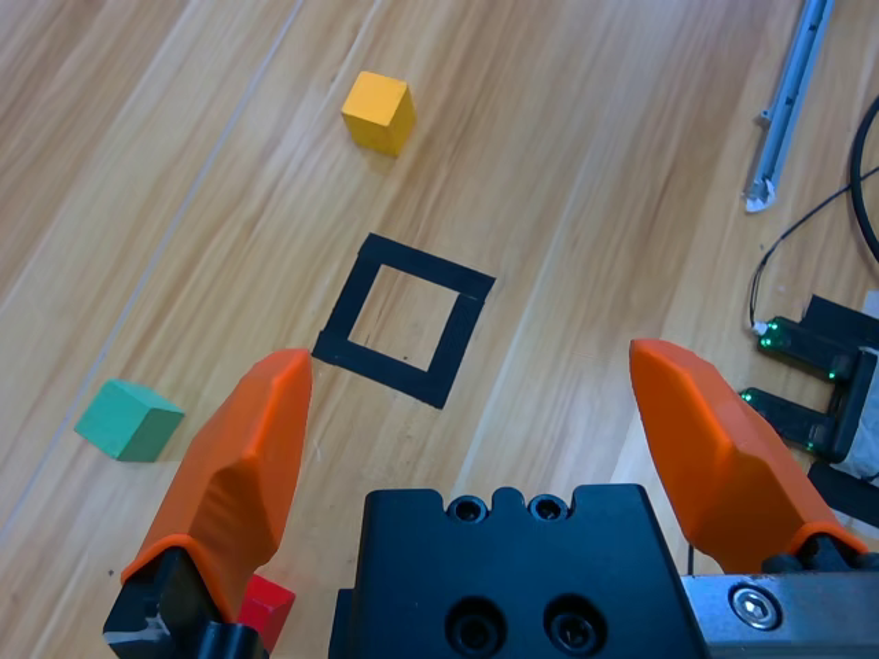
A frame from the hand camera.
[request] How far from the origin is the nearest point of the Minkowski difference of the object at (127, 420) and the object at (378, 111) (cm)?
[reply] 23.3 centimeters
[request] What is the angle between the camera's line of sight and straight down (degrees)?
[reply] 16°
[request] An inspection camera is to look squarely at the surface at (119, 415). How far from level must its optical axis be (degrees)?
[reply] 89°
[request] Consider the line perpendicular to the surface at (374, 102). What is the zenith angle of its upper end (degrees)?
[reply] 1°
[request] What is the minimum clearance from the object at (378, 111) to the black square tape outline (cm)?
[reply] 6.3 centimeters
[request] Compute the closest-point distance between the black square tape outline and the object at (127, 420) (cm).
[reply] 9.8 centimeters
